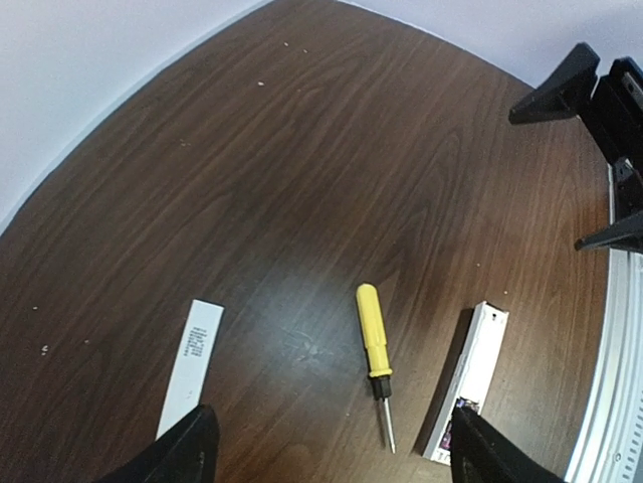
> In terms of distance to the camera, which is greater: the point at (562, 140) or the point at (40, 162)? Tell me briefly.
Farther: the point at (562, 140)
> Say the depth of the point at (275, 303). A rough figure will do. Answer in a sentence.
That's 12 inches.
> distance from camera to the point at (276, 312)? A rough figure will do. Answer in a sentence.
I'd estimate 12 inches.
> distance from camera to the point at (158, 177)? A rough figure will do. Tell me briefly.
Somewhere near 13 inches.
